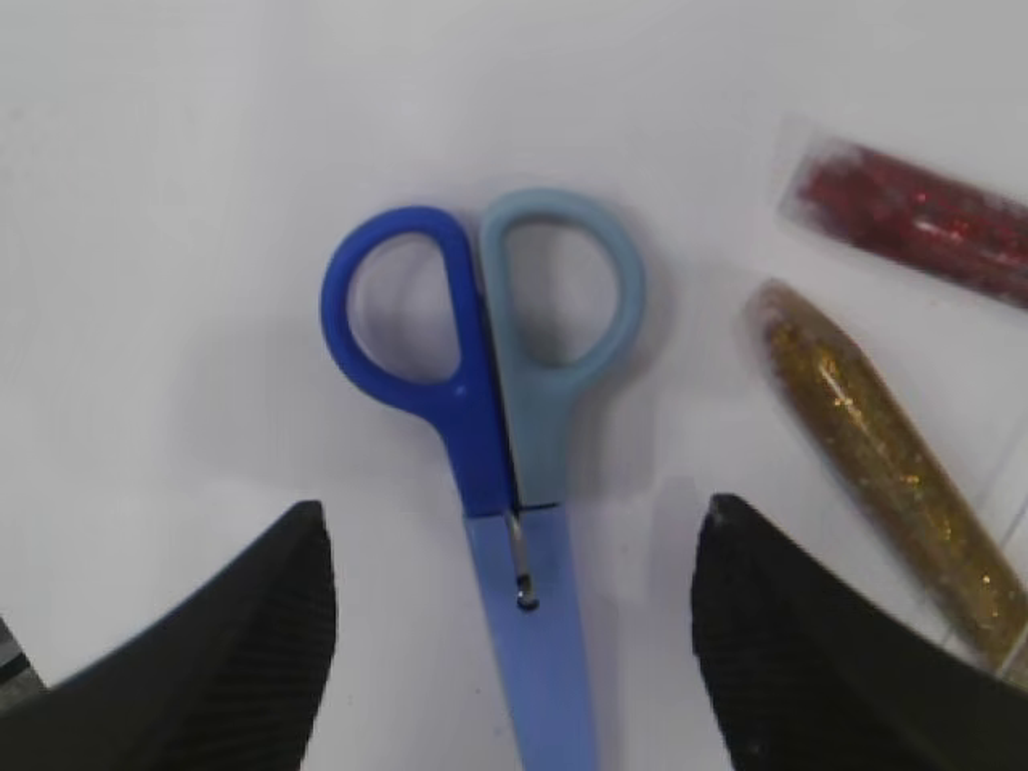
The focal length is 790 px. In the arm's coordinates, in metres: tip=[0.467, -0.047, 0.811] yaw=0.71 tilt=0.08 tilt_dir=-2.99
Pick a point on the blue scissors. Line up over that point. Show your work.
Blue scissors: at (490, 418)
Going straight down, the gripper lands at: (515, 465)
Error right in the image ≈ -0.004 m
Error up in the image ≈ 0.009 m
Image right, in the arm's axes = (cos(yaw), sin(yaw)) = (cos(0.71), sin(0.71)) = (0.758, 0.652)
Image up, in the arm's axes = (-sin(yaw), cos(yaw)) = (-0.652, 0.758)
Move = error right * image right + error up * image up = -0.004 * (0.758, 0.652) + 0.009 * (-0.652, 0.758) = (-0.009, 0.004) m
Goal = tip + move = (0.467, -0.047) + (-0.009, 0.004) = (0.458, -0.043) m
Length of the move = sqrt((-0.009)^2 + 0.004^2) = 0.010 m
Lined up to begin with (within 0.02 m)? 0.010 < 0.02, so yes
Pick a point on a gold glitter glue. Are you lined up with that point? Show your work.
Gold glitter glue: at (884, 466)
Going straight down, the gripper lands at: (515, 465)
Error right in the image ≈ 0.060 m
Error up in the image ≈ 0.004 m
Image right, in the arm's axes = (cos(yaw), sin(yaw)) = (cos(0.71), sin(0.71)) = (0.758, 0.652)
Image up, in the arm's axes = (-sin(yaw), cos(yaw)) = (-0.652, 0.758)
Move = error right * image right + error up * image up = 0.060 * (0.758, 0.652) + 0.004 * (-0.652, 0.758) = (0.043, 0.042) m
Goal = tip + move = (0.467, -0.047) + (0.043, 0.042) = (0.510, -0.005) m
Length of the move = sqrt(0.043^2 + 0.042^2) = 0.060 m
Lined up (within 0.02 m)? 0.060 >= 0.02, so no
